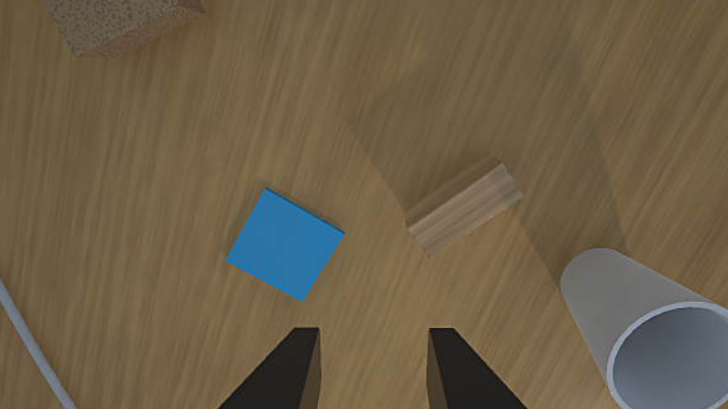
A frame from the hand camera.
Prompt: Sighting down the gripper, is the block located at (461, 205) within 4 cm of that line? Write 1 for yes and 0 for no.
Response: 0

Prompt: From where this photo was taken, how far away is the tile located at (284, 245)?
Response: Roughly 30.8 cm from the viewpoint.

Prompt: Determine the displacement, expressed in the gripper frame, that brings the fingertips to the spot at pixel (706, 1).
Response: That's 19.2 cm right, 10.1 cm up and 19.5 cm forward.

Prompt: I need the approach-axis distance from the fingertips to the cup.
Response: I'd say 14.3 cm.

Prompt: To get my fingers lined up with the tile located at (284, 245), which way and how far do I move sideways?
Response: My estimate is 6.2 cm left.

